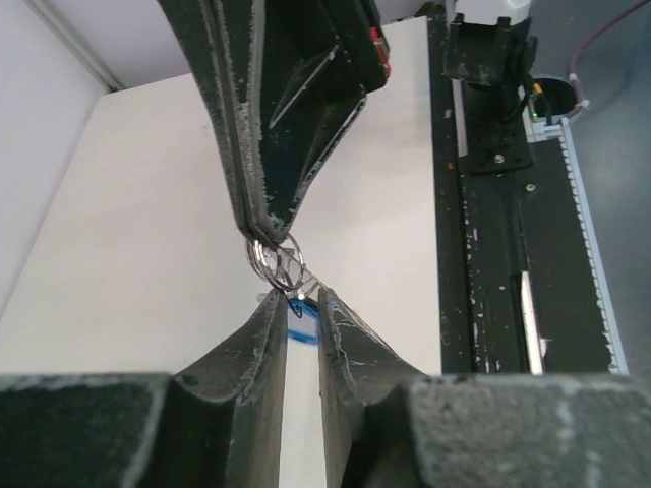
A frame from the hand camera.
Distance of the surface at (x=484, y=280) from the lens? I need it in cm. 48.6
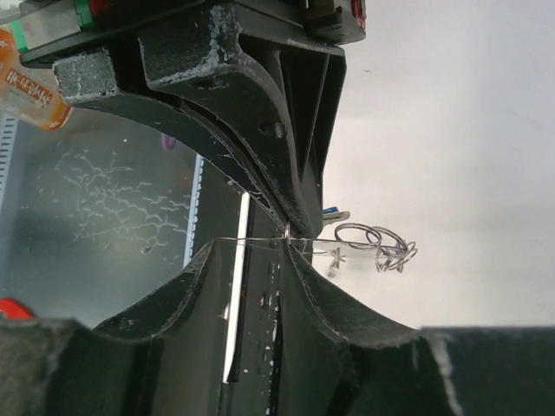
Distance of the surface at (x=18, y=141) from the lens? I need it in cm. 57.7
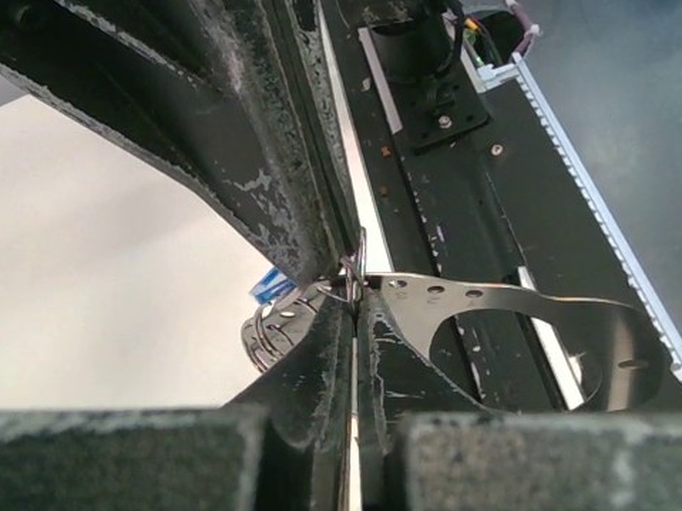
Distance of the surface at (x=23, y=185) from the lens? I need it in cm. 69.8
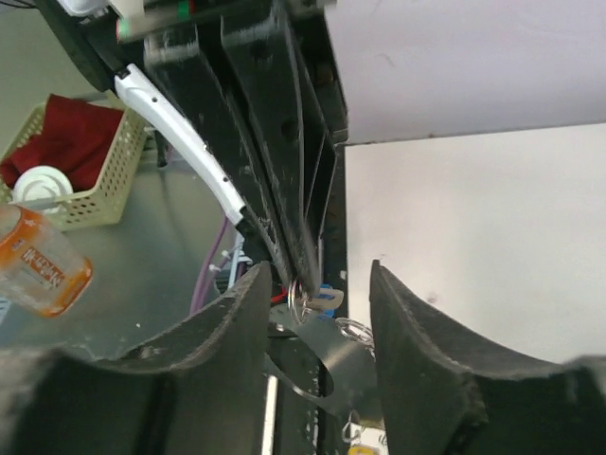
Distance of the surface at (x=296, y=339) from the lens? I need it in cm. 50.6
